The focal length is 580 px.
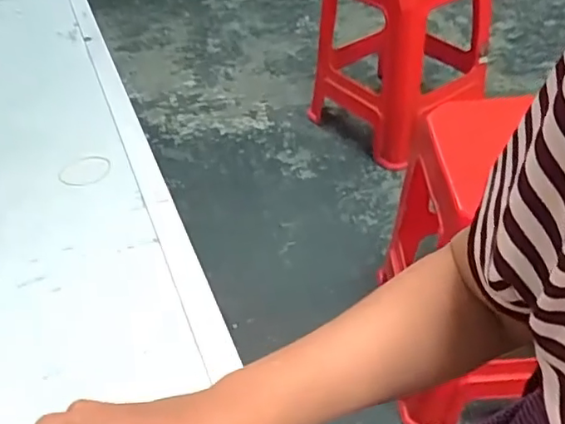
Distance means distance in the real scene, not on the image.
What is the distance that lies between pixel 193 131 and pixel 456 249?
1559 millimetres

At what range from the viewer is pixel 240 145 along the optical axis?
1768 mm

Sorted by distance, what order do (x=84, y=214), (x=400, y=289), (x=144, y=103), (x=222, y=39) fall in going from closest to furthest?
(x=400, y=289), (x=84, y=214), (x=144, y=103), (x=222, y=39)

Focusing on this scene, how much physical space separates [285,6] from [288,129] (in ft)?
3.67

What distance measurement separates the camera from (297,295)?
1.32 m

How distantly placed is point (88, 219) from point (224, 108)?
1481mm

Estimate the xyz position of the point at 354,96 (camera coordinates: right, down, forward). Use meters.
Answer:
(0.194, -0.312, 1.568)

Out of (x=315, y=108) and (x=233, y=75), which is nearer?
(x=315, y=108)

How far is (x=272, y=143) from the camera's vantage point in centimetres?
176.7

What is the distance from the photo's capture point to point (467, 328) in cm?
38.0

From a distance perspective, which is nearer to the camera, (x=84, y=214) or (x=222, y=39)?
(x=84, y=214)

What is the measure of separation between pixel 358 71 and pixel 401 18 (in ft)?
2.27

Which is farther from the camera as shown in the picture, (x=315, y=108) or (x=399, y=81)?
(x=315, y=108)

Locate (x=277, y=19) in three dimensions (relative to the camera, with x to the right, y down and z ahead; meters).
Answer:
(-0.023, -0.830, 2.519)

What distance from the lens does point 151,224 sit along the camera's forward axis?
530mm

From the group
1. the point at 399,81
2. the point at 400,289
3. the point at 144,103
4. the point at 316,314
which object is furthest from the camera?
the point at 144,103

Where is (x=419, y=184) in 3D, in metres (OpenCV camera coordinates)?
(0.262, -0.053, 1.113)

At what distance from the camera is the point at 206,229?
58.76 inches

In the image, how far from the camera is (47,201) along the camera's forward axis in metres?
0.57

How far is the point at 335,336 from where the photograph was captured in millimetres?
361

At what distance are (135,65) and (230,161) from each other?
94.7cm

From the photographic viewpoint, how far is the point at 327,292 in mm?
1326

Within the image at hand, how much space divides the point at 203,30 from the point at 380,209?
1.61 m
